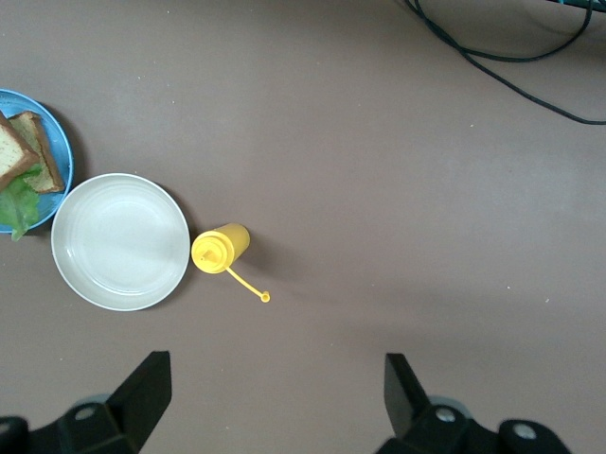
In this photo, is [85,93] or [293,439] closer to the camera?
[85,93]

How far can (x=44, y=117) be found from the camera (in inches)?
20.17

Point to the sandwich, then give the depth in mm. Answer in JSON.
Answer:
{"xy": [20, 156], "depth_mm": 475}

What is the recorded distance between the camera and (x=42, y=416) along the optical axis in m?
0.571

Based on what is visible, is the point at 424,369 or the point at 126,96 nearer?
the point at 126,96

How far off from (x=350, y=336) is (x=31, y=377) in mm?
499

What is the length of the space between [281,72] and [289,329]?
375mm

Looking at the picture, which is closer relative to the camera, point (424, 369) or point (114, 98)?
point (114, 98)

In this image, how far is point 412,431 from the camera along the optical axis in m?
0.099

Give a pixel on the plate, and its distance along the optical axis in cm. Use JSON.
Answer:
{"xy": [59, 152], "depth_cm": 52.1}

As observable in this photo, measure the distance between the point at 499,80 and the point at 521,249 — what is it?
0.805 feet

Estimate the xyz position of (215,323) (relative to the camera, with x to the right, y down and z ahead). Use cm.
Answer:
(-13.6, 14.3, 55.3)

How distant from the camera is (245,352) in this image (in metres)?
0.558

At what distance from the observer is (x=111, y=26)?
20.10 inches

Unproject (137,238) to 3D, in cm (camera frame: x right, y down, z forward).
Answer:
(-24.5, 1.5, 53.3)

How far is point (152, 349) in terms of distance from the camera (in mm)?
559

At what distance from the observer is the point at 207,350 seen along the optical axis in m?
0.558

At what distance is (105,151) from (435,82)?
483 millimetres

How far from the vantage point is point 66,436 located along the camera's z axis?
0.096 meters
